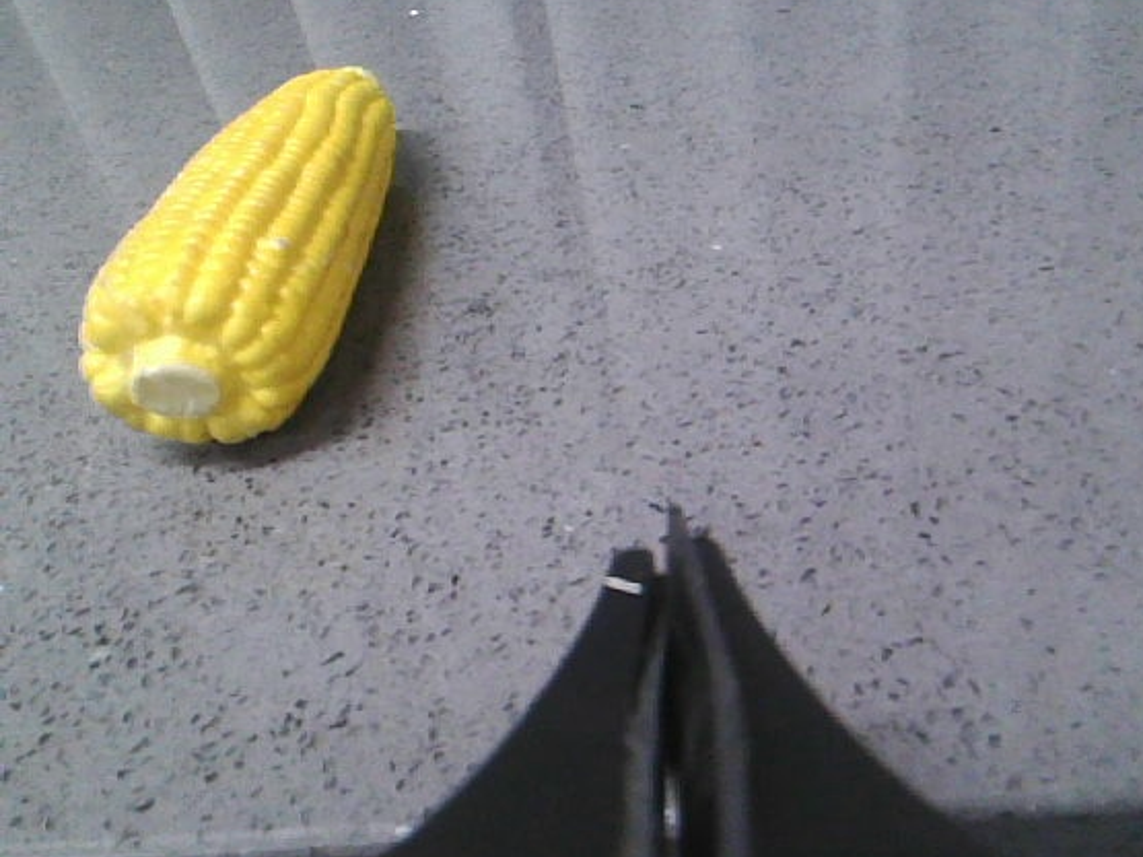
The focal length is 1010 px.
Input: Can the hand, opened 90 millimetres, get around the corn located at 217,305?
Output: yes
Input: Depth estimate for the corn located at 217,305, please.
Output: 20.9 centimetres
